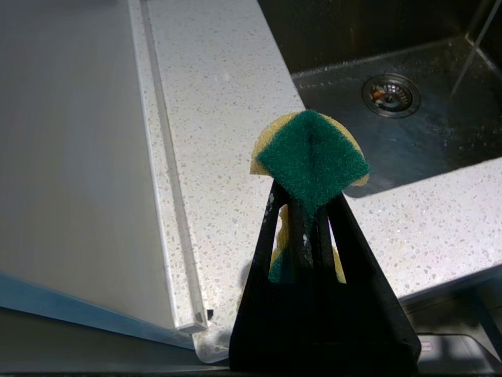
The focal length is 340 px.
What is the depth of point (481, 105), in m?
0.68
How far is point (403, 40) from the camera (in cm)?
72.3
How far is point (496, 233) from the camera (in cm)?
31.8
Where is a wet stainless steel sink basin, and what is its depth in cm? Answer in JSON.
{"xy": [428, 132], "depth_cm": 65.4}
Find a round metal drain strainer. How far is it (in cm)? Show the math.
Pixel: (391, 96)
Endpoints: (362, 95), (419, 95)
Span in the image = 419 - 362 = 57 px
Physical span: about 11.8 cm
Depth = focal length * physical span / span in the image = 340 * 11.8 / 57 = 70.4 cm
